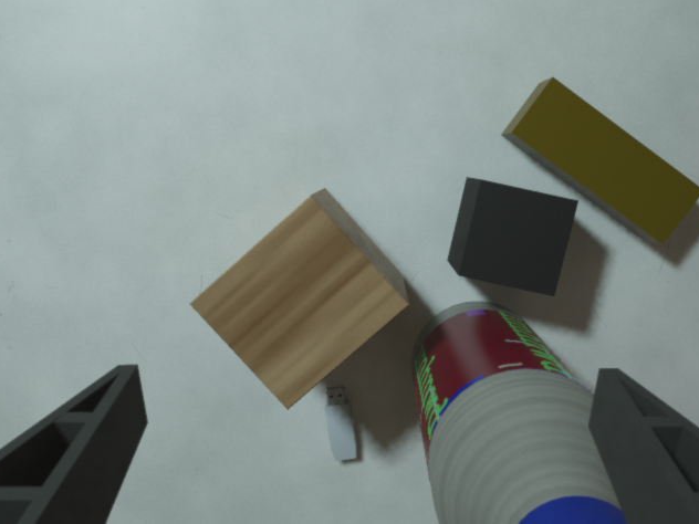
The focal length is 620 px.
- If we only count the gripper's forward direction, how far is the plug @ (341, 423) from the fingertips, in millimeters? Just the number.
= 105
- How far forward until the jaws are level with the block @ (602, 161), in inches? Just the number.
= 4.9
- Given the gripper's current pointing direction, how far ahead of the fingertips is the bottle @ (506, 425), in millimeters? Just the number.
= 22
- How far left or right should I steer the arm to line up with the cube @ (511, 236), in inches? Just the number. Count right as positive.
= +1.9
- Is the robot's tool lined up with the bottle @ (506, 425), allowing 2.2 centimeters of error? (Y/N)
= N
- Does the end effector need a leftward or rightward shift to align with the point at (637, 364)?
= right
